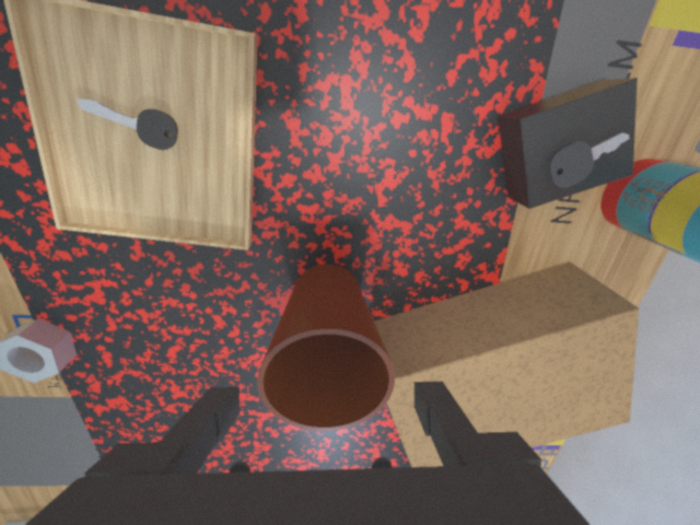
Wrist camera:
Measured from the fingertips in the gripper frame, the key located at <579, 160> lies 14 centimetres to the right, 11 centimetres up and 6 centimetres forward.
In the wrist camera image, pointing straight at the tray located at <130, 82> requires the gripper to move up.
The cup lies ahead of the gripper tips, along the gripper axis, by 9 centimetres.
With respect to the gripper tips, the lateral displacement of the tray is 11 centimetres to the left.
